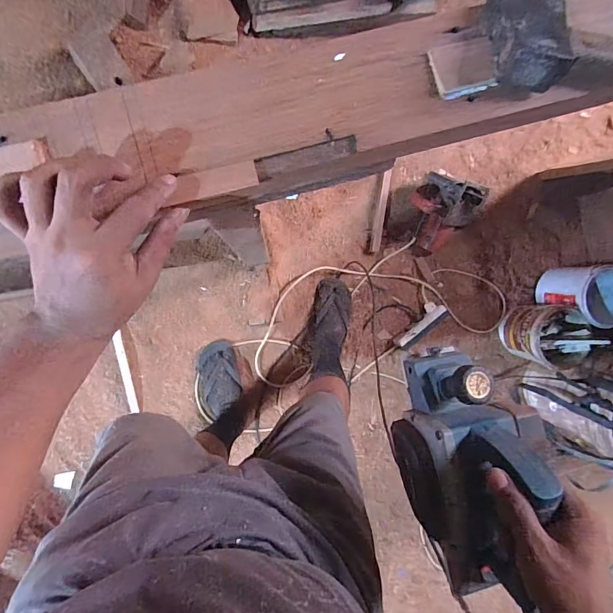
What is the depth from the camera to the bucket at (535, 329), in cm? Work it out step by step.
Edges: (498, 331), (574, 331)
Physical size parallel to the image plane ≈ 23.8 cm
Size in pixels = 574 - 498 = 76 px
Focal length ≈ 410 px
Depth = focal length · physical size / size in pixels = 410 · 23.8 / 76 = 128.4 cm
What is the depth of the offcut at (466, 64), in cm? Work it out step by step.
Edges: (432, 75), (494, 59)
Physical size parallel to the image plane ≈ 5.5 cm
Size in pixels = √((494 - 432)² + (75 - 59)²) = 64 px
Depth = focal length · physical size / size in pixels = 410 · 5.5 / 64 = 35.2 cm
